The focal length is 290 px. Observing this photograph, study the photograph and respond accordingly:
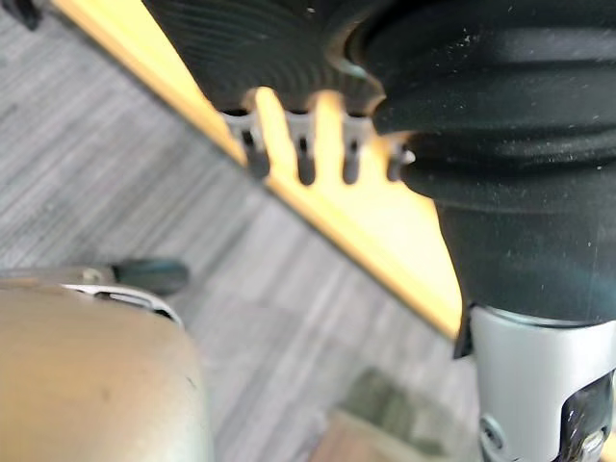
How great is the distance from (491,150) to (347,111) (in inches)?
2.66

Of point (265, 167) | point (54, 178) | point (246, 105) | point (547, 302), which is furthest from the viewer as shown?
point (54, 178)

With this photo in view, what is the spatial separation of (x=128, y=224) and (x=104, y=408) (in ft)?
1.41

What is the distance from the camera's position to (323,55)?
0.07 m

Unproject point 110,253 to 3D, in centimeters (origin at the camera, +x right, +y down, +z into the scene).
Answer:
(-33.1, 2.1, 46.8)

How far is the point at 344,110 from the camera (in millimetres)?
113

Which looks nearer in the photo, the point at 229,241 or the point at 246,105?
the point at 246,105

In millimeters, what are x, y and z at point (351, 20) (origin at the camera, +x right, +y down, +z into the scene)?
(8, -47, 62)

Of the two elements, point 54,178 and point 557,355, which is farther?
point 54,178

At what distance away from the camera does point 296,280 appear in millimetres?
604

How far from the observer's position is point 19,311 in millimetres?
161

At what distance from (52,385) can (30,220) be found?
440 millimetres

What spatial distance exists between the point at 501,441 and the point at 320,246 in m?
0.55

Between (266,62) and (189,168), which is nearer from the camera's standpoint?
(266,62)

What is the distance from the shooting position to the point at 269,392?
566 mm

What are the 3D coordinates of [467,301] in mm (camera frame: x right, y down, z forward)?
(42, 17, 81)

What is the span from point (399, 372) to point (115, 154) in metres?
0.74

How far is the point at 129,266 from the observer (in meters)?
0.48

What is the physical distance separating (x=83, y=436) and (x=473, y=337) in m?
0.15

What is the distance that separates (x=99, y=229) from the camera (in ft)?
1.52

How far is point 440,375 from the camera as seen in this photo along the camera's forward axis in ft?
2.50

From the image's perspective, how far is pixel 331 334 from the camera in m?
0.63

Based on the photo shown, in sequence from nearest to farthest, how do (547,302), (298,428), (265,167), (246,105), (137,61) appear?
1. (547,302)
2. (246,105)
3. (265,167)
4. (137,61)
5. (298,428)
